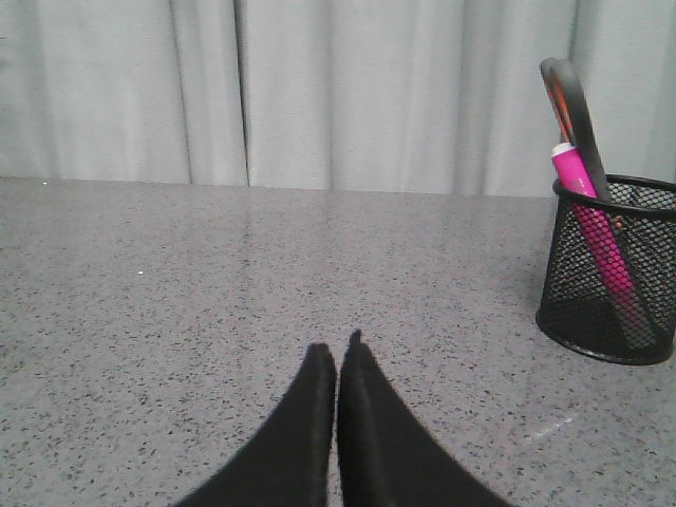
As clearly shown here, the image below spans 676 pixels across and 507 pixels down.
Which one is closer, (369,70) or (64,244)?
(64,244)

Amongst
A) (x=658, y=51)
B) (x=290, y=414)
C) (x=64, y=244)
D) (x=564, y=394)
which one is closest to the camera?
(x=290, y=414)

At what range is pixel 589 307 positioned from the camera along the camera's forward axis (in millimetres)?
316

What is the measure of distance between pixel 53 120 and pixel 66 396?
0.480 metres

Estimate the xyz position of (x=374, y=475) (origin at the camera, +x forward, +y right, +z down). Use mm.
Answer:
(66, 5, 31)

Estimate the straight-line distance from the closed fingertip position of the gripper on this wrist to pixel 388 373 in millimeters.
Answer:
184

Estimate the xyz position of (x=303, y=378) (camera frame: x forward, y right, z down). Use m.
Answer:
(0.093, -0.006, 0.026)

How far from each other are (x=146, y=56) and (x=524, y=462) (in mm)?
571

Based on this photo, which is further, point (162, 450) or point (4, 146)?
point (4, 146)

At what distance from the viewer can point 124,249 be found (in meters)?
0.446

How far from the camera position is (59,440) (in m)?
0.235

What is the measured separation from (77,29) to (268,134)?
245mm

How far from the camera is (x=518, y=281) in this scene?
418 millimetres

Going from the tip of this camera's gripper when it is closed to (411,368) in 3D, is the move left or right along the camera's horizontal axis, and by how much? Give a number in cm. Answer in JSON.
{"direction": "right", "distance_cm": 4.2}

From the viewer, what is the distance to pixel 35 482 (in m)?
0.212

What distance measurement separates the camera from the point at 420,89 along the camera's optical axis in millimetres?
618

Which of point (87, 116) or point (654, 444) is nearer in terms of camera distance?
point (654, 444)

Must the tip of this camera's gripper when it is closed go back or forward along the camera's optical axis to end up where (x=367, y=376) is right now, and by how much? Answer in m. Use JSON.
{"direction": "back", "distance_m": 0.022}

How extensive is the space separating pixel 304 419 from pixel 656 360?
30.9 centimetres

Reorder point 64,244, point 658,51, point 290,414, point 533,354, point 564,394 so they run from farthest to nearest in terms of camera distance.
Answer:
point 658,51
point 64,244
point 533,354
point 564,394
point 290,414

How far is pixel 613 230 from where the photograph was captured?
296mm

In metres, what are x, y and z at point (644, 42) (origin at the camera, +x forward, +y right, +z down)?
(0.610, 0.355, -0.220)

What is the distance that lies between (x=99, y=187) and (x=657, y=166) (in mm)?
687

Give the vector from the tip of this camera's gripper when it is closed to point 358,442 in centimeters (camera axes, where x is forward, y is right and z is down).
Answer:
(-4.0, 0.3, -0.2)

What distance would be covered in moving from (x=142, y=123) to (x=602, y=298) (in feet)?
1.763

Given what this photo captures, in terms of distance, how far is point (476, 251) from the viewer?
0.475 meters

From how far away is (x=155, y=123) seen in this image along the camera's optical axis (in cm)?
63.2
